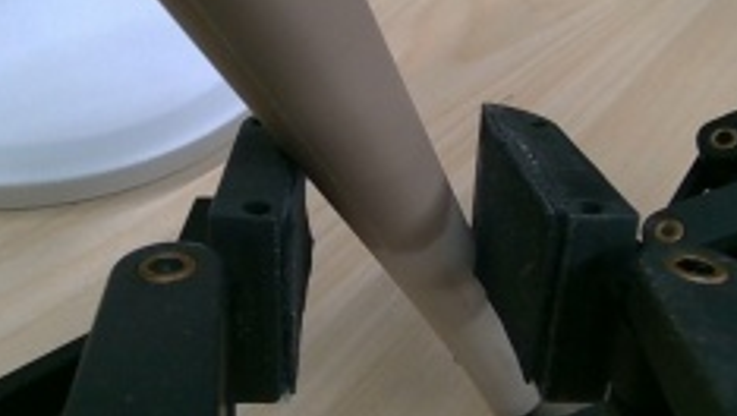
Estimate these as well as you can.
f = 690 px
Q1. The point at (269,379) vs the point at (606,83), which is nearer the lens? Reply in plain English.
A1. The point at (269,379), I think.

Q2. Distance between the point at (127,159) and the point at (329,367) please
Reply in plain English.
A2. It comes to 0.078 m.

Q3. Checking: how far is the point at (171,55) from my camera right now? Reply in plain English.
A3. Maybe 0.203 m.

Q4. Estimate depth: the point at (127,159). Reply in plain English.
A4. It's about 0.181 m away.

Q5. Tell me the distance from the viewpoint to the point at (329,401). Reply in plain English.
A5. About 0.182 m from the camera.

Q6. camera to the point at (366,316) distance pls
Reply in plain English.
A6. Around 0.197 m.

Q7. Estimate the camera's range to the point at (329,367). Reply in plain English.
A7. 0.186 m.

